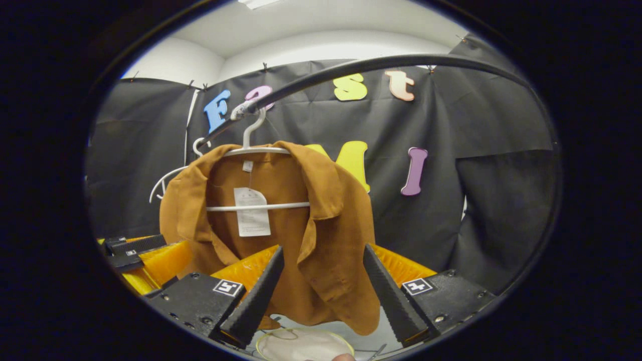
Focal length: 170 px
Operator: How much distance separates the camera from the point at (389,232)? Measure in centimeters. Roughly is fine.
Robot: 77 cm.
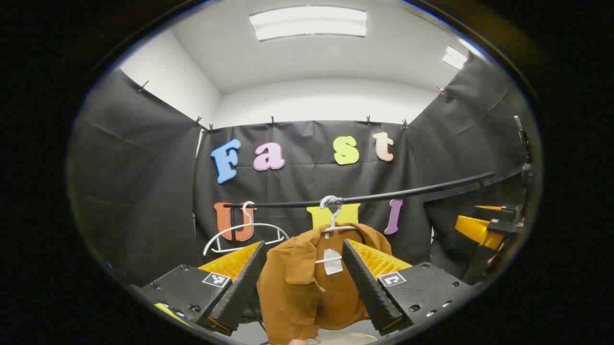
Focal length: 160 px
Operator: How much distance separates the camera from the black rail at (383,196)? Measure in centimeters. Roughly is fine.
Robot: 30 cm.
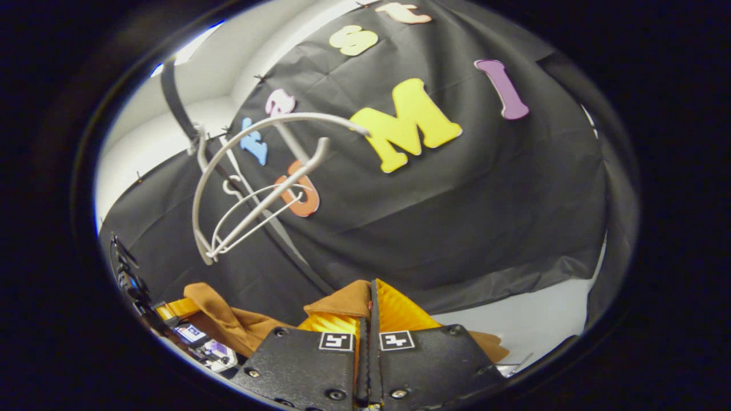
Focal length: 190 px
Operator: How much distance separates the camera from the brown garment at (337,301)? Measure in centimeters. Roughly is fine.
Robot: 9 cm.
